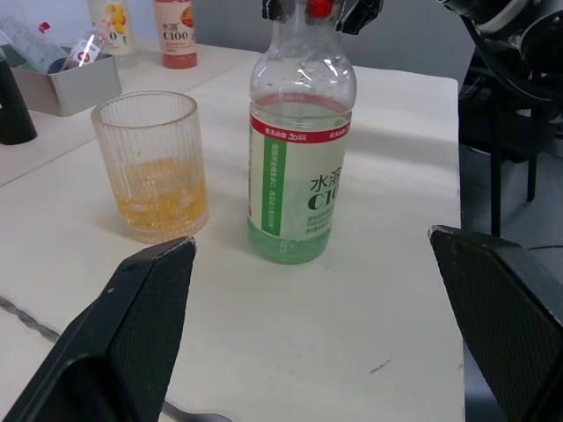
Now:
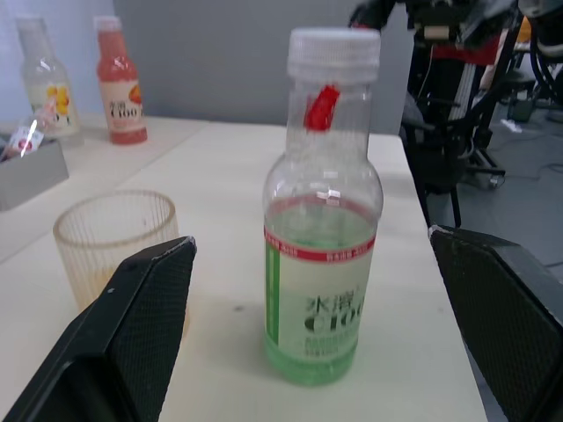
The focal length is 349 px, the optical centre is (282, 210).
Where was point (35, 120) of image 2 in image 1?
[93, 35]
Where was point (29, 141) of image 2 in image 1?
[86, 54]
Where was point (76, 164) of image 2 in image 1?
[129, 82]
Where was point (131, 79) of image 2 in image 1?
[184, 1]
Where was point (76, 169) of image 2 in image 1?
[129, 86]
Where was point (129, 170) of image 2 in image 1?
[176, 90]
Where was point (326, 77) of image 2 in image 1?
out of view
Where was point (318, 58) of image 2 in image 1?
out of view
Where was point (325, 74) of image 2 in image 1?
out of view
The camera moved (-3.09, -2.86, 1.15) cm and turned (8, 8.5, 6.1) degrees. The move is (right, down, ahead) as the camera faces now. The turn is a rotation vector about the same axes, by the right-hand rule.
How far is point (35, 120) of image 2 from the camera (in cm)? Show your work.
Match in image 1: (93, 35)
Lens distortion: small
Without the rotation = (93, 35) rotated by (-8, -8.5, -6.1) degrees = (17, 103)
Shift in x = 17 − 35 = -18 px
Pixels from centre = 17 − 282 = -265 px
Depth = (focal length × move right − pixels from centre × move ahead) ÷ shift = (349 × (-3.09) − (-265) × 1.15) ÷ (-18) = (-1078.41 − (-304.75)) ÷ (-18) = -773.66 ÷ (-18) = 43.0 cm
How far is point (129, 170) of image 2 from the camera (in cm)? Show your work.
Match in image 1: (176, 90)
Lens distortion: small
Without the rotation = (176, 90) rotated by (-8, -8.5, -6.1) degrees = (111, 152)
Shift in x = 111 − 129 = -18 px
Pixels from centre = 111 − 282 = -171 px
Depth = (focal length × move right − pixels from centre × move ahead) ÷ shift = (349 × (-3.09) − (-171) × 1.15) ÷ (-18) = (-1078.41 − (-196.65)) ÷ (-18) = -881.76 ÷ (-18) = 49.0 cm
